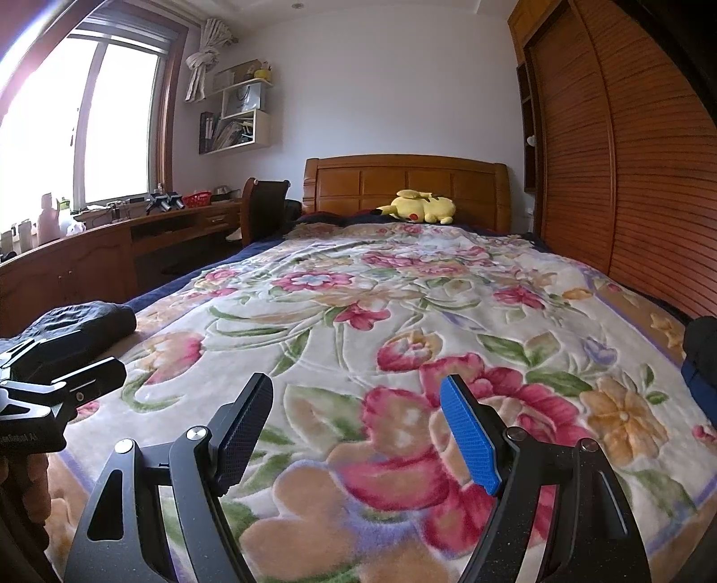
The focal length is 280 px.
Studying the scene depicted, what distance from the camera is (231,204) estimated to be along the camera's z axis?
67.59 inches

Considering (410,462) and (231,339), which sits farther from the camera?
(231,339)

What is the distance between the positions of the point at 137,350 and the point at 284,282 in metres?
0.394

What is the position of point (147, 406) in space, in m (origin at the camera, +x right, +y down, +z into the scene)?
(-0.248, 0.123, 0.253)

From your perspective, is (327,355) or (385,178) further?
(385,178)

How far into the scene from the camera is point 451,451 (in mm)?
211

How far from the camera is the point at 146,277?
1168 mm

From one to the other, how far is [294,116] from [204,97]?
73.2 centimetres

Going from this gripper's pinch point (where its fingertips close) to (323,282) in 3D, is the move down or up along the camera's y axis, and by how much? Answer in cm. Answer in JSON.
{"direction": "up", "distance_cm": 8.8}

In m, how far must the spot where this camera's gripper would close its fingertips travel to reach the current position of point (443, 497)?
0.130

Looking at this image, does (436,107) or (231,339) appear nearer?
(231,339)

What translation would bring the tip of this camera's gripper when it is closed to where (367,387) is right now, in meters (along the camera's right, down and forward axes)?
(0.013, 0.057, 0.176)

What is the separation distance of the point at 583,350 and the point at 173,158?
2.313 metres

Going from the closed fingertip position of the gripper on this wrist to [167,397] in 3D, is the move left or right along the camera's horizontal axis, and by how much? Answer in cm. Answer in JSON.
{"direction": "left", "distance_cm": 22.9}

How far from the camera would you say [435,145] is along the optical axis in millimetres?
1624

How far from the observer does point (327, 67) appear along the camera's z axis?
154.0 cm

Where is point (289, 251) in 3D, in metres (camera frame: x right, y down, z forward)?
(-0.250, -0.200, 1.047)

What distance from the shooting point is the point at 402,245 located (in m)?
1.139

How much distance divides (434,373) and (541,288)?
461mm

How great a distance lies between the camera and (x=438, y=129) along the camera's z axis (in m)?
1.582

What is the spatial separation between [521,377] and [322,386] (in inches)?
9.39

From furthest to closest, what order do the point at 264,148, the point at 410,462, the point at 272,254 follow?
the point at 264,148 > the point at 272,254 > the point at 410,462

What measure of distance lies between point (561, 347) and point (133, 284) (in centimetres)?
154.6

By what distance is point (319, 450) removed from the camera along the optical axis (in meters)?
0.217

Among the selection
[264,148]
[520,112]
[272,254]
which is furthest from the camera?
[264,148]

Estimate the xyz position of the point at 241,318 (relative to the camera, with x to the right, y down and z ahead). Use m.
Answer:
(-0.212, 0.027, 0.498)

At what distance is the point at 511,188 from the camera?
1.593 metres
